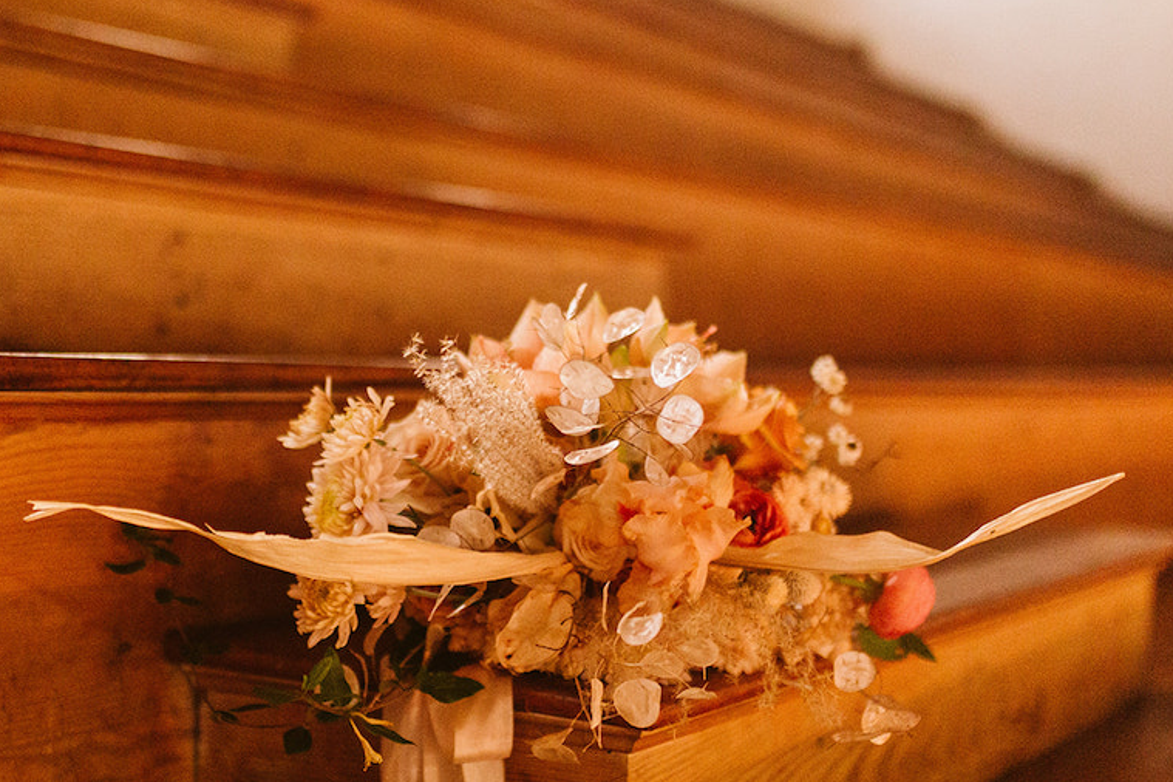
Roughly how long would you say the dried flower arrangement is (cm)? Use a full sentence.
End to end, the dried flower arrangement spans about 45.8 cm.

